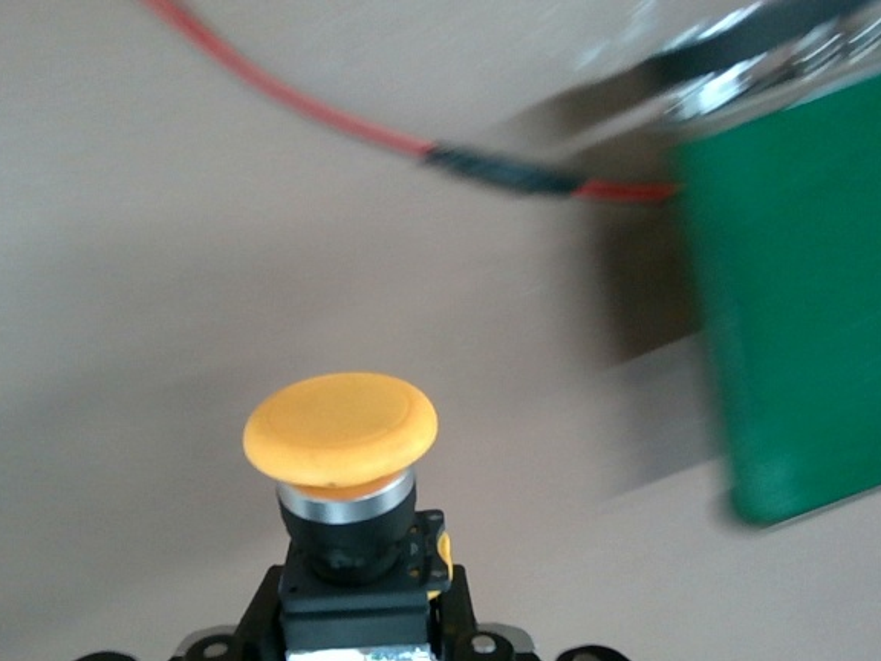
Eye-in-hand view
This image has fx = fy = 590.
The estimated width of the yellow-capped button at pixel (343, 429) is 1.5 in.
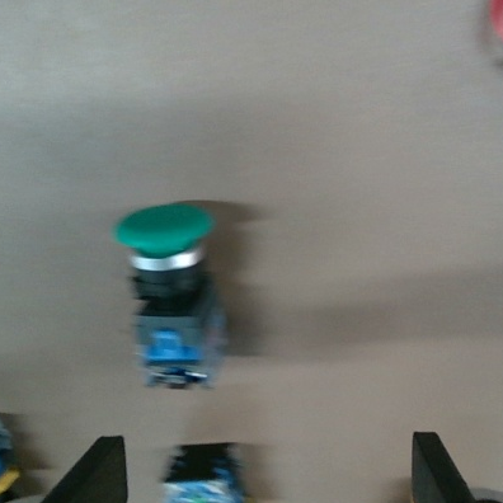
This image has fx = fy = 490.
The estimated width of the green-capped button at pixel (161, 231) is 1.5 in.
